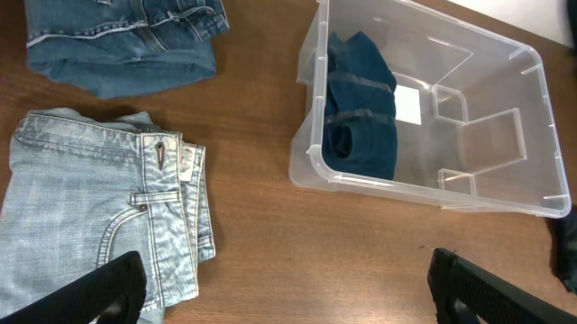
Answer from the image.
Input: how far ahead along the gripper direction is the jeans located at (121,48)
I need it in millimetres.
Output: Roughly 288 millimetres.
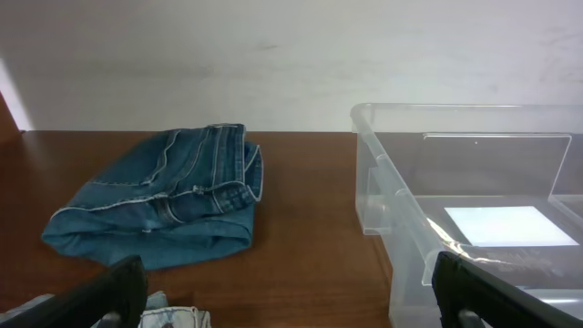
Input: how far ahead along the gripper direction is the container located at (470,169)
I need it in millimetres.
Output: Roughly 286 millimetres.
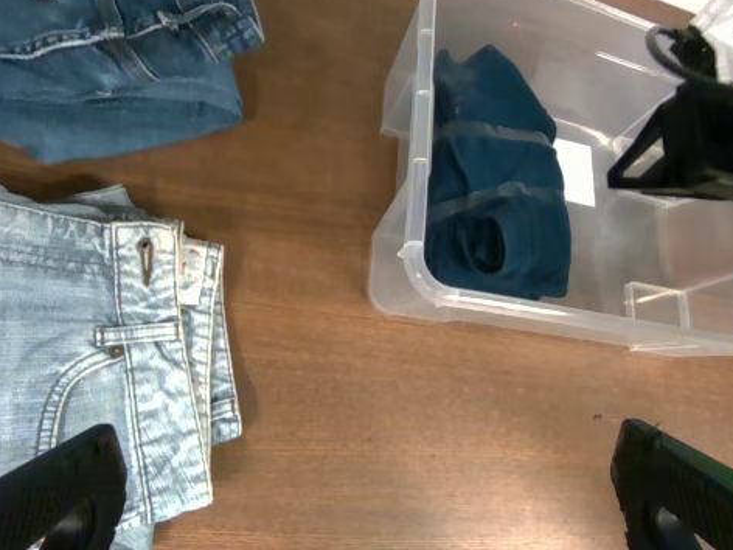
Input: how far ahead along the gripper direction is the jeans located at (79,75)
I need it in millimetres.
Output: Roughly 288 millimetres.
